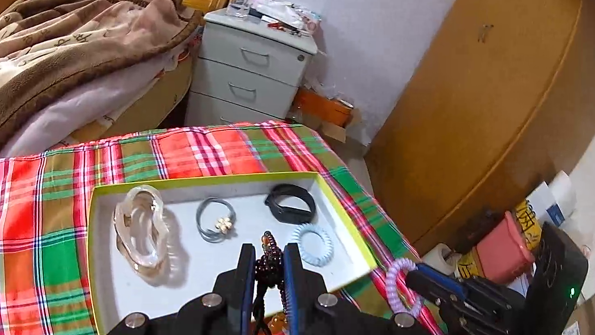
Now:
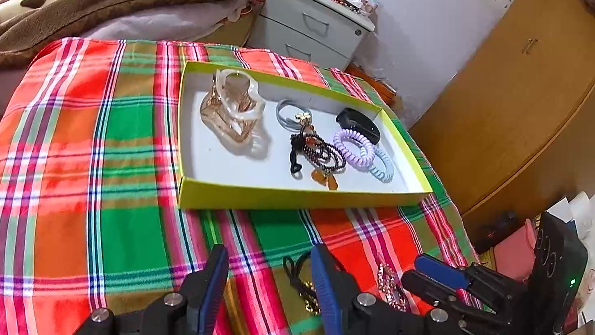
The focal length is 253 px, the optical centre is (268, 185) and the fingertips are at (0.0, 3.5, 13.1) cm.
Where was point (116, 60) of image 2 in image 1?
[38, 185]
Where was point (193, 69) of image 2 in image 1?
[103, 192]
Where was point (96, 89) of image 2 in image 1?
[26, 227]
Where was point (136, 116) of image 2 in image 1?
[63, 255]
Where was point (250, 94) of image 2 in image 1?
[154, 222]
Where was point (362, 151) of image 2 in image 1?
[294, 238]
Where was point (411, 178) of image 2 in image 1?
[354, 252]
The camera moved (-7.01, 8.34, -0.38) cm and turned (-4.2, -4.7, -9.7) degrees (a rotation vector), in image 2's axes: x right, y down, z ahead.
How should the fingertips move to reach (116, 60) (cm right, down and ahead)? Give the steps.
Match in image 1: (38, 185)
Lens distortion: too large to triangulate
Depth ≈ 22.2 cm
Right of the camera ≈ -17.1 cm
Down from the camera ≈ -14.3 cm
Offset = (right, down, depth) - fingertips = (-17.1, -14.3, 22.2) - (0.0, 3.5, 13.1) = (-17.1, -17.8, 9.1) cm
Between the fingers? no
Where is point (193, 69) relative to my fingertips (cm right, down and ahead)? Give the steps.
Match in image 1: (103, 192)
Lens distortion: too large to triangulate
Depth ≈ 22.8 cm
Right of the camera ≈ -7.6 cm
Down from the camera ≈ -11.8 cm
Offset = (right, down, depth) - fingertips = (-7.6, -11.8, 22.8) - (0.0, 3.5, 13.1) = (-7.6, -15.3, 9.7) cm
Between the fingers? no
